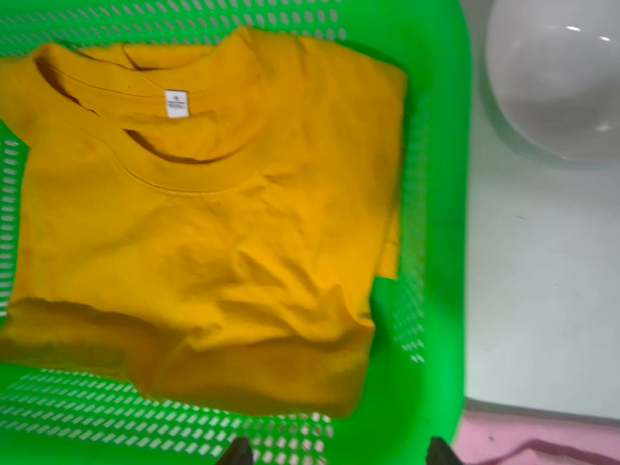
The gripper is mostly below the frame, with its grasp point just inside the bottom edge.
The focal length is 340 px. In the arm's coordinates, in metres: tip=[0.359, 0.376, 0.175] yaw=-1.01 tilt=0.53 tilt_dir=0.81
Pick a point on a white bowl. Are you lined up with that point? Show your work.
White bowl: pixel (604, 65)
Where the gripper would land: (367, 354)
Error right in the picture ≈ 0.155 m
Error up in the picture ≈ 0.177 m
Picture right, in the arm's axes = (cos(yaw), sin(yaw)) = (cos(-1.01), sin(-1.01)) = (0.532, -0.847)
Picture up, in the arm's axes = (-sin(yaw), cos(yaw)) = (0.847, 0.532)
Move = error right × picture right + error up × picture up = 0.155 × (0.532, -0.847) + 0.177 × (0.847, 0.532) = (0.232, -0.037) m
Goal = tip + move = (0.359, 0.376) + (0.232, -0.037) = (0.591, 0.339) m
Length of the move = √(0.232² + (-0.037)²) = 0.235 m
Lined up (within 0.02 m)? 0.235 ≥ 0.02, so no
